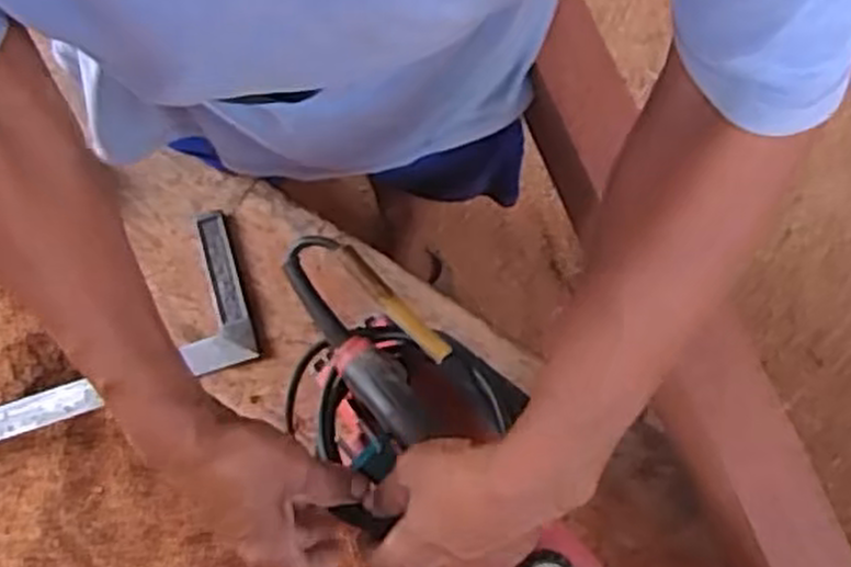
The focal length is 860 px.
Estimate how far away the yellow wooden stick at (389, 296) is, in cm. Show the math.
Endpoints: (341, 253), (446, 358)
True span ≈ 10.5 cm
Span in the image = √((446 - 341)² + (358 - 253)²) = 148 px
Distance from the camera = focal length × true span / span in the image = 860 × 10.5 / 148 = 61.0 cm
